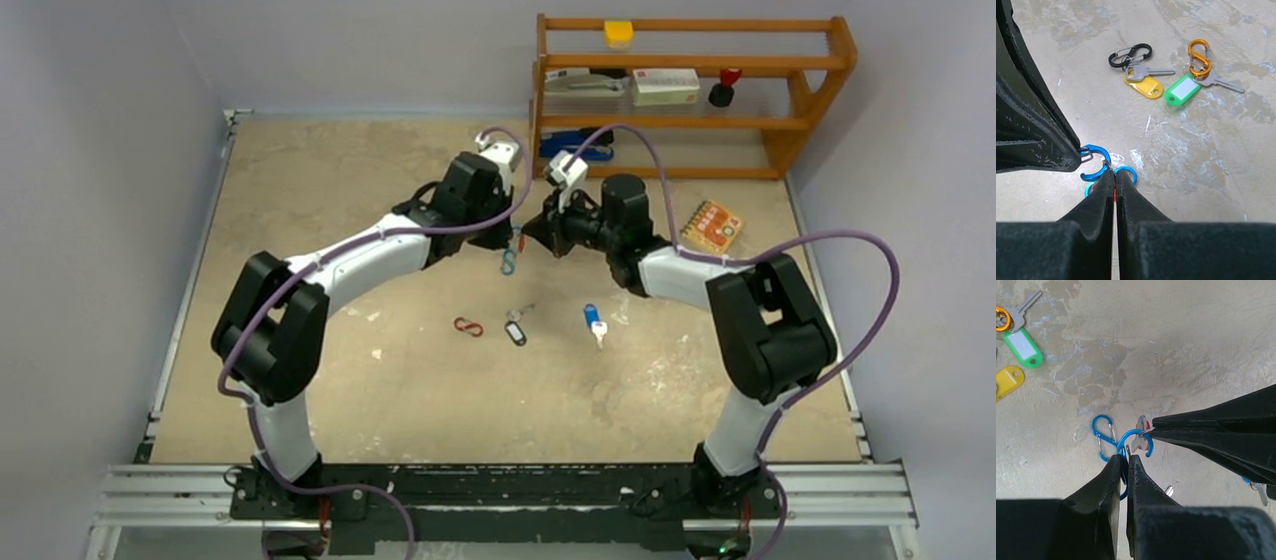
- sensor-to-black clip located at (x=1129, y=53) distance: 302 mm
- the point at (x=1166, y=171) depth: 253 mm
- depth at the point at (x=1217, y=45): 304 mm
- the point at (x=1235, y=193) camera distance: 241 mm
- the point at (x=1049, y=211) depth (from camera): 245 mm
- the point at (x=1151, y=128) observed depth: 271 mm
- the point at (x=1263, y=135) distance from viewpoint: 260 mm
